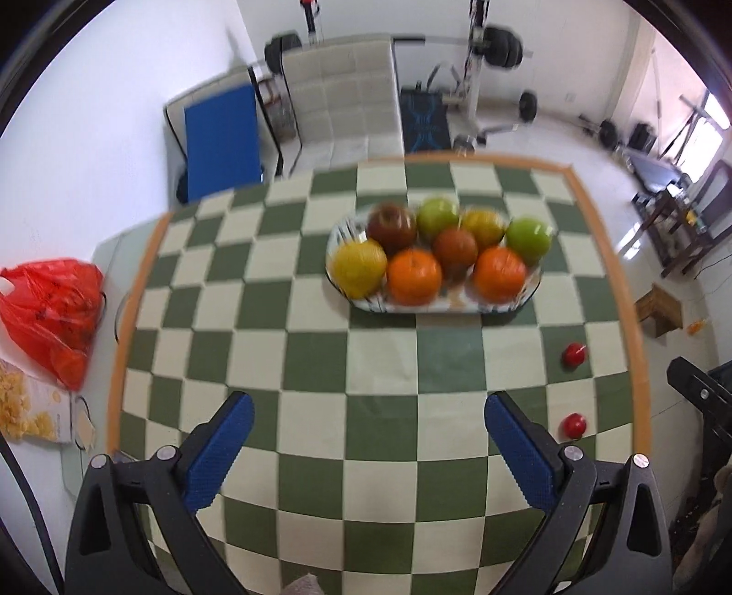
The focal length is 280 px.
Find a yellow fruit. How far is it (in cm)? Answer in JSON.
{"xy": [359, 268], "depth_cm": 29.2}
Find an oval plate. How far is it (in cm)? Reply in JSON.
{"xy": [366, 305], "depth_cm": 31.1}
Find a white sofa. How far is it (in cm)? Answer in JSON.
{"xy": [339, 101], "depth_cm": 80.5}
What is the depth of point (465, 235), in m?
0.294
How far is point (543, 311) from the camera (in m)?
0.309
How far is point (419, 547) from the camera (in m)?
0.223
